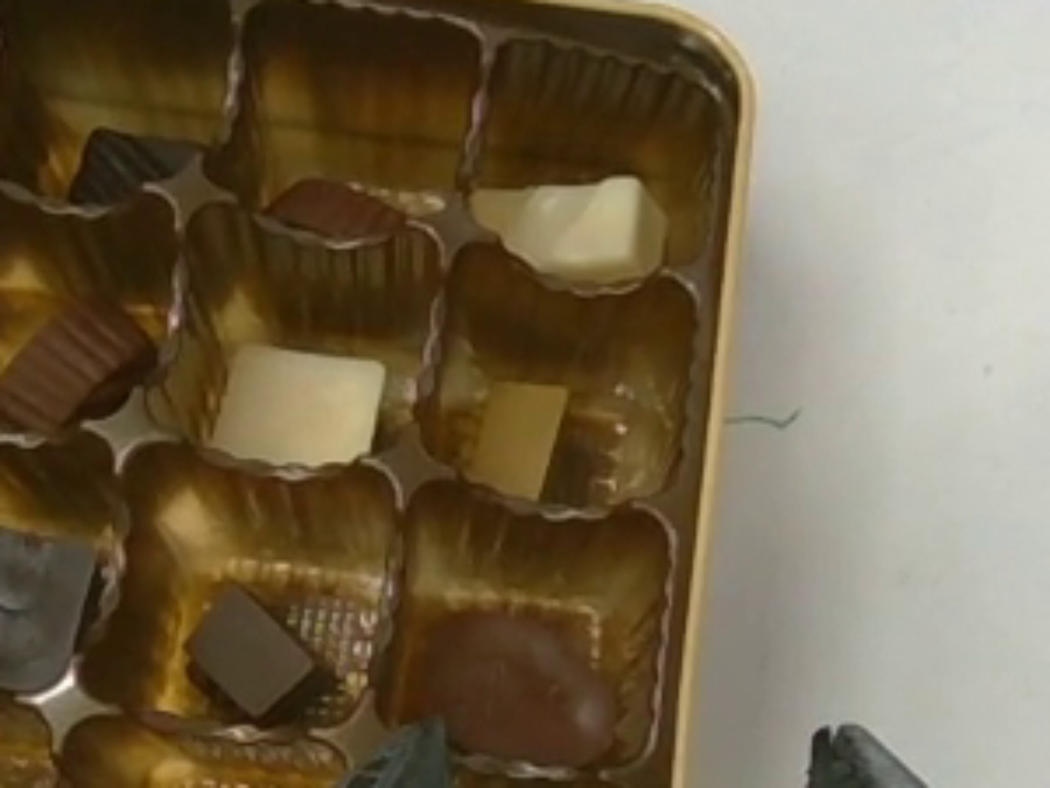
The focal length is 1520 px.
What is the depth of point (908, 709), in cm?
28.4
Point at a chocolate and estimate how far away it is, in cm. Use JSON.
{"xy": [523, 702], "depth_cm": 25.2}
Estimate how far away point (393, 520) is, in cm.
24.3
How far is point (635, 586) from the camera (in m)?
0.256
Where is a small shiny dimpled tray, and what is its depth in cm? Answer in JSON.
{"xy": [110, 453], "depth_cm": 23.1}
